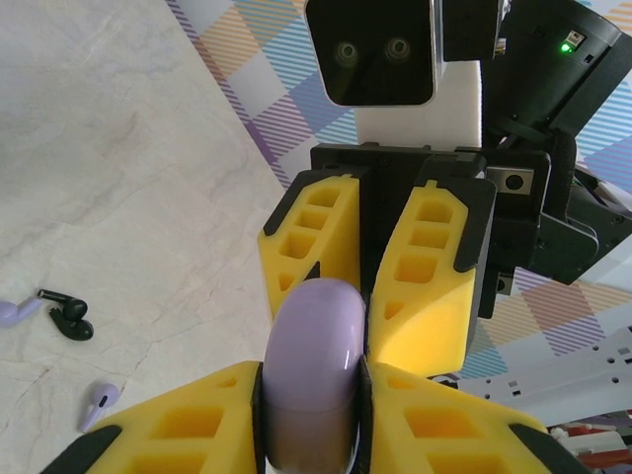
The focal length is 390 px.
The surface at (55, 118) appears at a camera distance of 35cm.
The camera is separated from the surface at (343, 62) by 14cm.
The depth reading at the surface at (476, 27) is 12cm.
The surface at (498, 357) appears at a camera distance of 75cm.
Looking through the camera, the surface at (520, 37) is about 18cm away.
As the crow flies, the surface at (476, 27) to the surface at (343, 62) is 4cm.
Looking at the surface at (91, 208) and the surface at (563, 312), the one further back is the surface at (563, 312).
